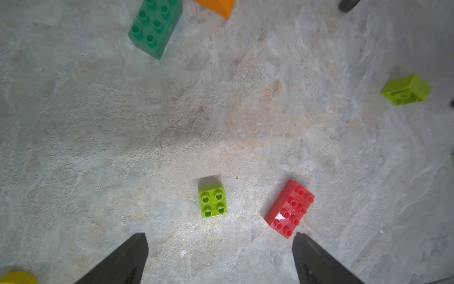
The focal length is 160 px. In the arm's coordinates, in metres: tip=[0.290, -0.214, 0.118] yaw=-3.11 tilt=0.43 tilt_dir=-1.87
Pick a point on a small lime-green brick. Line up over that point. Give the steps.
Small lime-green brick: at (212, 201)
Spot straight below the gripper: (209, 191)
Error right in the picture ≈ 0.003 m
Error up in the picture ≈ -0.012 m
Picture right, in the arm's axes = (cos(yaw), sin(yaw)) = (cos(-3.11), sin(-3.11)) = (-1.000, -0.032)
Picture up, in the arm's axes = (-sin(yaw), cos(yaw)) = (0.032, -1.000)
Move = error right × picture right + error up × picture up = 0.003 × (-1.000, -0.032) + (-0.012) × (0.032, -1.000) = (-0.003, 0.012) m
Target = tip + move = (0.290, -0.214) + (-0.003, 0.012) = (0.287, -0.202) m
Distance to move = √((-0.003)² + 0.012²) = 0.012 m
Lined up before moving (within 0.02 m)? 0.012 < 0.02, so yes
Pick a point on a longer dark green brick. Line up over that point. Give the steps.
Longer dark green brick: at (156, 27)
Spot straight below the gripper: (209, 191)
Error right in the picture ≈ -0.053 m
Error up in the picture ≈ 0.164 m
Picture right, in the arm's axes = (cos(yaw), sin(yaw)) = (cos(-3.11), sin(-3.11)) = (-1.000, -0.032)
Picture up, in the arm's axes = (-sin(yaw), cos(yaw)) = (0.032, -1.000)
Move = error right × picture right + error up × picture up = -0.053 × (-1.000, -0.032) + 0.164 × (0.032, -1.000) = (0.058, -0.162) m
Target = tip + move = (0.290, -0.214) + (0.058, -0.162) = (0.348, -0.376) m
Distance to move = √(0.058² + (-0.162)²) = 0.172 m
Lined up before moving (within 0.02 m)? 0.172 ≥ 0.02, so no
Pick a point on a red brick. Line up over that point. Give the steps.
Red brick: at (290, 209)
Spot straight below the gripper: (209, 191)
Error right in the picture ≈ 0.100 m
Error up in the picture ≈ -0.027 m
Picture right, in the arm's axes = (cos(yaw), sin(yaw)) = (cos(-3.11), sin(-3.11)) = (-1.000, -0.032)
Picture up, in the arm's axes = (-sin(yaw), cos(yaw)) = (0.032, -1.000)
Move = error right × picture right + error up × picture up = 0.100 × (-1.000, -0.032) + (-0.027) × (0.032, -1.000) = (-0.101, 0.024) m
Target = tip + move = (0.290, -0.214) + (-0.101, 0.024) = (0.189, -0.190) m
Distance to move = √((-0.101)² + 0.024²) = 0.104 m
Lined up before moving (within 0.02 m)? 0.104 ≥ 0.02, so no
